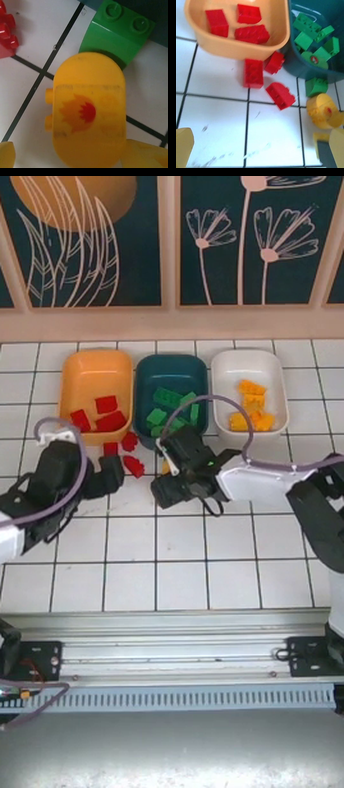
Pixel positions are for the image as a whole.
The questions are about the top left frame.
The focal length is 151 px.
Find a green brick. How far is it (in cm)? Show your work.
Position in the image: (114, 30)
Endpoints: (89, 23), (139, 49)
Size in pixels = √((139 − 89)² + (49 − 23)²) = 56 px
Actual size ≈ 3.1 cm
Depth = focal length × actual size / size in pixels = 151 × 3.1 / 56 = 8.4 cm
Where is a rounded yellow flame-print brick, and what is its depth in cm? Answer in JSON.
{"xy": [88, 114], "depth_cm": 7.8}
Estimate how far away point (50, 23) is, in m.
0.12
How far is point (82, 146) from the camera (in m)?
0.08
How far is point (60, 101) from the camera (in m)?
0.08
